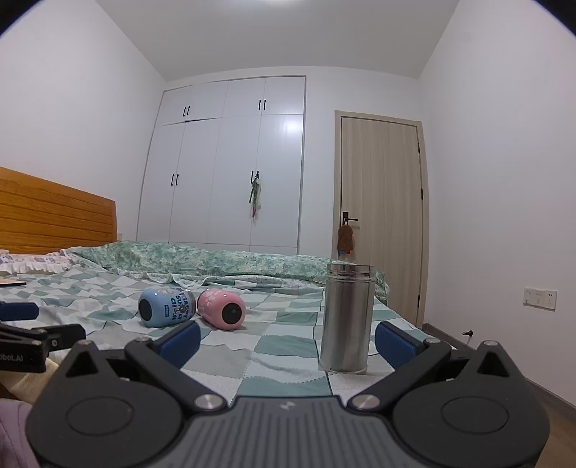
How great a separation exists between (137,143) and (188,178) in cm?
74.7

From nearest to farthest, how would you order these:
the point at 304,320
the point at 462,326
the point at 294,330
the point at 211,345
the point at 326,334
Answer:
the point at 326,334, the point at 211,345, the point at 294,330, the point at 304,320, the point at 462,326

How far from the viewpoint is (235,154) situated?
8.007ft

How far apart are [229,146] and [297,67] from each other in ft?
3.959

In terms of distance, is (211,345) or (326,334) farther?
(211,345)

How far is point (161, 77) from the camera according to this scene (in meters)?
2.402

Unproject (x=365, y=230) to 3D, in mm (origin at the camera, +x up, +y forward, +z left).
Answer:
(263, 2336, -662)

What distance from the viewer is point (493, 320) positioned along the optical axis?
1276 mm

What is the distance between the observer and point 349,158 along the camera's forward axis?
7.711 feet

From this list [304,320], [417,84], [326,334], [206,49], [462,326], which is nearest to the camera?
[326,334]

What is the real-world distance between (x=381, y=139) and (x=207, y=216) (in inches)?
72.64

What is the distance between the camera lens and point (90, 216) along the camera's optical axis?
5.632 feet

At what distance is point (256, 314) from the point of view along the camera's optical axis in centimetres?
65.7

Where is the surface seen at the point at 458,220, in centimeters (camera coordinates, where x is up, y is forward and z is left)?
(30.8, 178.3, -130.5)

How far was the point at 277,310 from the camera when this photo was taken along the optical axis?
0.728m

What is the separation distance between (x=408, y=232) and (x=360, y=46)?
76.92 inches

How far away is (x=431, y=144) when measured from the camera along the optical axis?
216.8 centimetres

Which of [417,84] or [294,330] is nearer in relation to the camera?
[294,330]

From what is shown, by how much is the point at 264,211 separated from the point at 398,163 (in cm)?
136.9

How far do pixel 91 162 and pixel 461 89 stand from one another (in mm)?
3119

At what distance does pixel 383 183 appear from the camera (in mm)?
2323

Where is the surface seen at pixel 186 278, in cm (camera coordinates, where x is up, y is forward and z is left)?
(-8.2, 116.6, 48.4)

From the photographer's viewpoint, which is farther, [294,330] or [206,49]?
[206,49]
